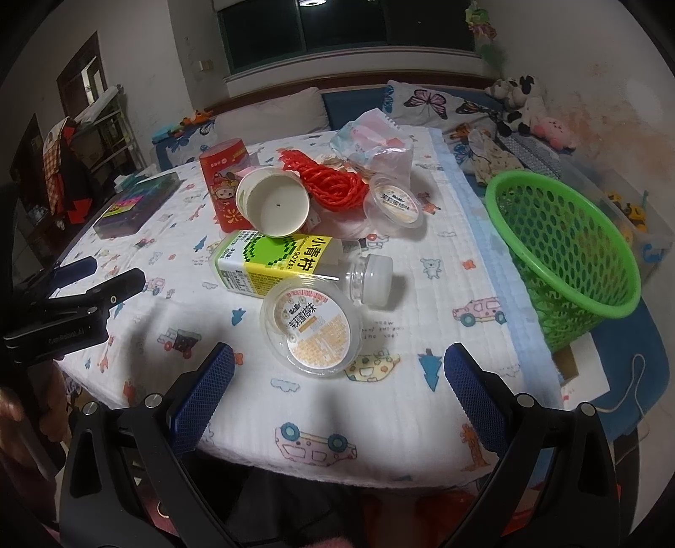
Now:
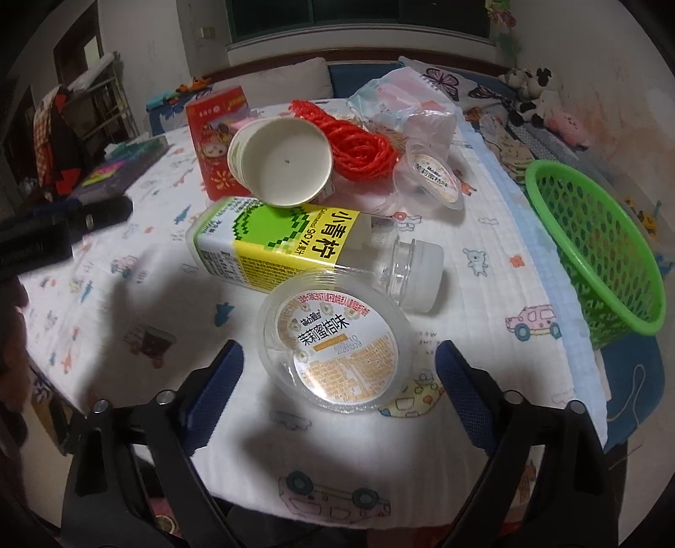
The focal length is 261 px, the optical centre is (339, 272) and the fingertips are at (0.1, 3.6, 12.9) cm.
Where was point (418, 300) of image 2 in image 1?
[373, 298]
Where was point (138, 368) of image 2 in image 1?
[171, 360]
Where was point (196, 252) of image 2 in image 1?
[217, 272]
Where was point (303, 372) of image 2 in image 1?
[293, 349]
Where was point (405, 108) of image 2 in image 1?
[373, 147]
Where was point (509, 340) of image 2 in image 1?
[456, 326]
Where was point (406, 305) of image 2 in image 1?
[367, 302]
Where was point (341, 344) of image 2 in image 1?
[314, 324]
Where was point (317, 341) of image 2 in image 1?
[300, 324]
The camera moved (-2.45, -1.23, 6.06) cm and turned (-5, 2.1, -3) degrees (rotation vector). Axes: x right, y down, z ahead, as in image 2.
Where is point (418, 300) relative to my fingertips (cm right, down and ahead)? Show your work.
Match in image 1: (373, 298)
Lens distortion: small
With the camera's turn undone = (373, 298) rotated by (5, -2.1, 3) degrees = (362, 277)
Disparity in x = 362 - 418 = -56 px
Pixels from centre = 362 - 339 = 23 px
Depth = (focal length * move right - pixels from centre * move ahead) / disparity = (261 * (-2.45) - 23 * 6.06) / (-56) = (-639.45 - 139.38) / (-56) = -778.83 / (-56) = 13.9 cm
Right of the camera: about 4.4 cm
Down from the camera: about 1.6 cm
Offset = (right, down, depth) - fingertips = (4.4, 1.6, 13.9) - (0.1, 3.6, 12.9) = (4.3, -2.0, 1.0) cm
Between the fingers? maybe
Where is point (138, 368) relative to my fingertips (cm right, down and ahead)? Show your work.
Match in image 1: (171, 360)
Lens distortion: too large to triangulate
Estimated depth: about 13.6 cm
Right of the camera: about -14.4 cm
Down from the camera: about 7.0 cm
Offset = (right, down, depth) - fingertips = (-14.4, 7.0, 13.6) - (0.1, 3.6, 12.9) = (-14.5, 3.4, 0.7) cm
Between the fingers? no
